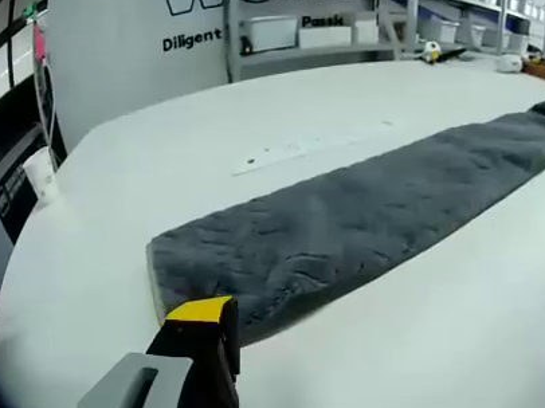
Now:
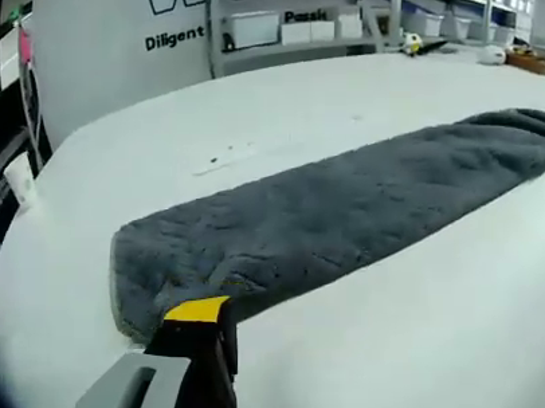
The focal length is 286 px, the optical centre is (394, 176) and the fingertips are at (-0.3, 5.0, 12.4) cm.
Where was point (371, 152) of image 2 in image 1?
[401, 155]
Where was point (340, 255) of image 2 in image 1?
[389, 249]
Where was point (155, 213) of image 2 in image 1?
[190, 222]
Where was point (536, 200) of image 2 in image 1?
out of view
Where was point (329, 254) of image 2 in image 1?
[377, 250]
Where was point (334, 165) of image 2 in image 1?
[364, 169]
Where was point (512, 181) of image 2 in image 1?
[524, 180]
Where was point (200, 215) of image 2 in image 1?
[241, 222]
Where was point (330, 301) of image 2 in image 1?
[371, 298]
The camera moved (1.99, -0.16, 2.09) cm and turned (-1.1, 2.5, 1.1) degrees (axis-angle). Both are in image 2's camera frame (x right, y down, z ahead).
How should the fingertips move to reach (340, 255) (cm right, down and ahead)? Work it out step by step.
Match in image 1: (389, 249)
Lens distortion: too large to triangulate
Estimated depth ≈ 19.0 cm
Right of the camera ≈ -3.7 cm
Down from the camera ≈ 5.5 cm
Offset = (right, down, depth) - fingertips = (-3.7, 5.5, 19.0) - (-0.3, 5.0, 12.4) = (-3.4, 0.5, 6.6) cm
Is that point where the fingertips would close? no
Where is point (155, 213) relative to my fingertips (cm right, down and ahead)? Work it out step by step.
Match in image 1: (190, 222)
Lens distortion: too large to triangulate
Estimated depth ≈ 18.3 cm
Right of the camera ≈ -20.9 cm
Down from the camera ≈ 3.2 cm
Offset = (right, down, depth) - fingertips = (-20.9, 3.2, 18.3) - (-0.3, 5.0, 12.4) = (-20.6, -1.8, 5.9) cm
Is that point where the fingertips would close? no
